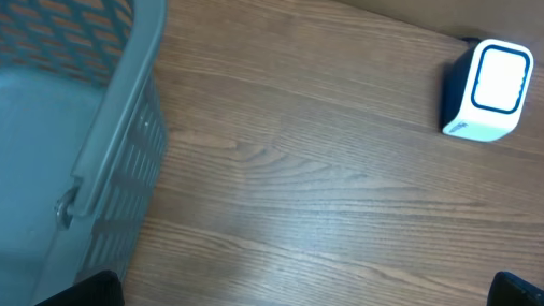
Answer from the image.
Please report the distance between the lens and pixel (385, 248). Tell me briefly.
The camera is 46.2 cm from pixel (385, 248).

Pixel (231, 32) is it farther from camera than pixel (22, 165)?
yep

How far from pixel (189, 255) is pixel (22, 165)? Tell me briefly.
22.7 cm

